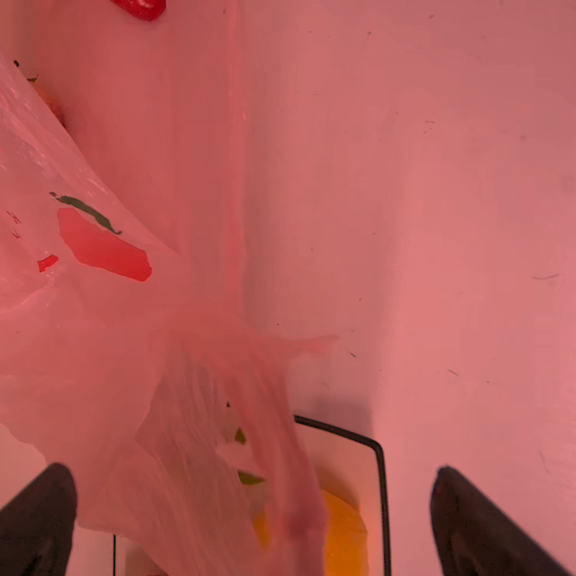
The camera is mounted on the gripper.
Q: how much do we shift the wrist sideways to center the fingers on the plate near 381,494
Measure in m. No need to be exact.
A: It's 0.07 metres right.
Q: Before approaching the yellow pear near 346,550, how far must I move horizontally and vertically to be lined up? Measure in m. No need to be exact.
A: Move 0.05 metres right and 0.11 metres down.
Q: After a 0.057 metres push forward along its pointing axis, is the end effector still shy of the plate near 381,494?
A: yes
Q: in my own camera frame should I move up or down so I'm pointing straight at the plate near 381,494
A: Down, in the image.
